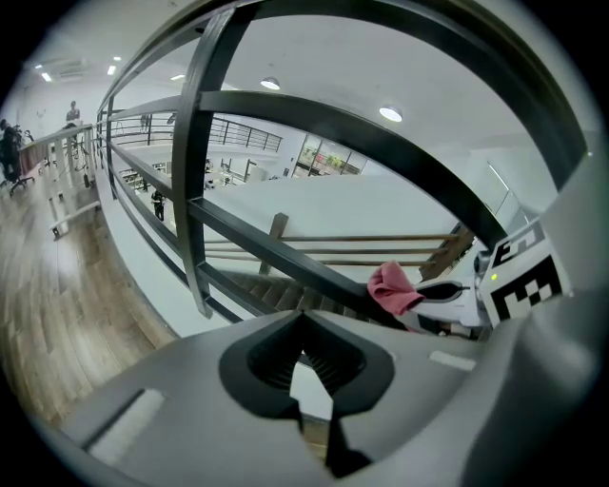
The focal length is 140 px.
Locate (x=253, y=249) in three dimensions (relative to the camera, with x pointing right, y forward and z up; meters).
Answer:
(-0.069, 0.194, -0.008)

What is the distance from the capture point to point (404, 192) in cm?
113.2

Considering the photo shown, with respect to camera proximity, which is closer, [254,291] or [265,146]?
[254,291]

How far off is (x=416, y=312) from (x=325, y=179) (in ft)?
4.703

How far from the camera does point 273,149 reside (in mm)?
5976

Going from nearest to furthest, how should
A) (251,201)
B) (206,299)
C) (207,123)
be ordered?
1. (207,123)
2. (206,299)
3. (251,201)

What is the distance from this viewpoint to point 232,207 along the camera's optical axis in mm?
1913

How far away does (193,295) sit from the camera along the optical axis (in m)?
0.366

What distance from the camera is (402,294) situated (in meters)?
0.134

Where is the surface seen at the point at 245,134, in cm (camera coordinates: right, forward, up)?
(-202.8, 412.0, 384.4)

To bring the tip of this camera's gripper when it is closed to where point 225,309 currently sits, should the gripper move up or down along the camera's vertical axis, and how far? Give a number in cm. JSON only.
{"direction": "down", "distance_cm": 14.9}

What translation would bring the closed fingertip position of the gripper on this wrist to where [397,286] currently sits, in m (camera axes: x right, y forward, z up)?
(0.101, 0.036, 0.004)

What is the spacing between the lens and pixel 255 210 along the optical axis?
1.796 metres

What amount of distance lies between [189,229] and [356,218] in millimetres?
1411

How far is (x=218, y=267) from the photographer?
2652 mm

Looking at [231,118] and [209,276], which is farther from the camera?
[231,118]

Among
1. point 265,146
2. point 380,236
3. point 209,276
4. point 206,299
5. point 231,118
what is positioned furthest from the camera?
point 265,146

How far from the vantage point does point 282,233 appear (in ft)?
5.807

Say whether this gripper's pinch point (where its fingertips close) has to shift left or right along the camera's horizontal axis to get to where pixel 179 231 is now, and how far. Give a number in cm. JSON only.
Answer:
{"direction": "left", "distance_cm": 25.3}

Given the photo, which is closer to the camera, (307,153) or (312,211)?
(312,211)

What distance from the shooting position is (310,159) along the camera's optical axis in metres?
6.209

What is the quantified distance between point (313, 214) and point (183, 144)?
1.444 m

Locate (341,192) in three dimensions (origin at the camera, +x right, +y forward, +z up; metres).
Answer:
(0.378, 1.350, 0.509)

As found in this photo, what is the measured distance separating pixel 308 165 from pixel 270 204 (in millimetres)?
5743

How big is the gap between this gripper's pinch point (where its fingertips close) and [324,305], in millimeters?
1465

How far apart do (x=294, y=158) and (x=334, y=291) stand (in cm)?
734.7

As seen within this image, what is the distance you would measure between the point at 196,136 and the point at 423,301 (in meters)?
0.348
